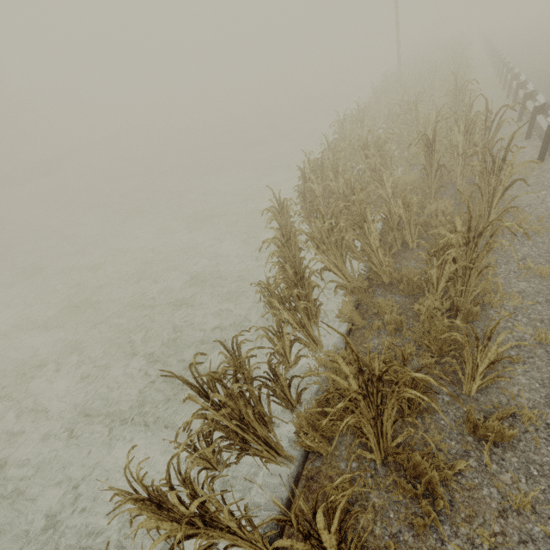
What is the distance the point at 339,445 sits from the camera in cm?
326

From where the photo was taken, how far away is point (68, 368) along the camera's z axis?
636 centimetres

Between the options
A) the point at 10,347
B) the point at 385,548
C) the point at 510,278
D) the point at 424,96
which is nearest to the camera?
the point at 385,548

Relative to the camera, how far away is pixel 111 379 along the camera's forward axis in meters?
5.71

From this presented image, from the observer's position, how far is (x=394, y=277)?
515 centimetres

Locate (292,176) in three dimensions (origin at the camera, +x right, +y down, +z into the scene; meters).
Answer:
(0.84, -4.67, 13.04)

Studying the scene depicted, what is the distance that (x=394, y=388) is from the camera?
212 centimetres

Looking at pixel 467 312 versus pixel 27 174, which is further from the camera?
pixel 27 174

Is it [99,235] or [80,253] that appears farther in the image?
[99,235]

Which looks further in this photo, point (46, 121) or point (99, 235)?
point (46, 121)

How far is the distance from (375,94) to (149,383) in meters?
20.1

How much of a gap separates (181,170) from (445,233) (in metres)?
21.3

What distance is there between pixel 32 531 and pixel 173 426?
6.97 ft

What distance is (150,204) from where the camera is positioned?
15.8m

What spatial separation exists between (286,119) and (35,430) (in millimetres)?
29440

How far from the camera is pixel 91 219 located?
16562mm

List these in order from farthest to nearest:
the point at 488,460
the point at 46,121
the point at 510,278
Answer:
the point at 46,121 > the point at 510,278 > the point at 488,460

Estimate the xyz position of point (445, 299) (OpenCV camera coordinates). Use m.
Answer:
(2.50, 0.36, 4.03)

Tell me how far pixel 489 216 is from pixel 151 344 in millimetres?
7438

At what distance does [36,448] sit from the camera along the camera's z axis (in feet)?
16.0
